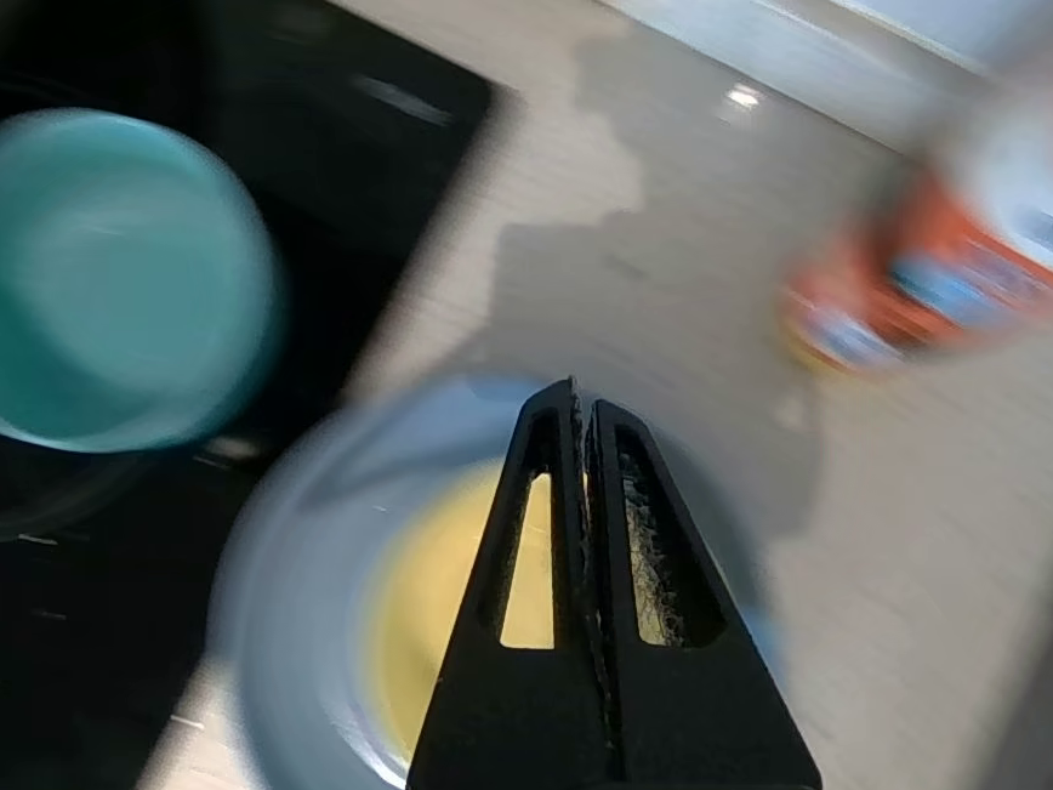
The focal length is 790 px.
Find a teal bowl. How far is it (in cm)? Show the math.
Pixel: (80, 279)
Edges: (50, 446), (126, 117)
Apparent size = √((126 - 50)² + (446 - 117)²) = 338 px
Physical size ≈ 11.2 cm
Depth = focal length · physical size / apparent size = 790 · 11.2 / 338 = 26.2 cm
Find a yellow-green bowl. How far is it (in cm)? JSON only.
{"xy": [436, 594], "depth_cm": 28.9}
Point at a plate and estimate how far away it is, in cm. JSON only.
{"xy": [290, 607], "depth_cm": 29.3}
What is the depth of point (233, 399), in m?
0.29
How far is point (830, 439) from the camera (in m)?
0.31
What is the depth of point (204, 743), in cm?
29.8
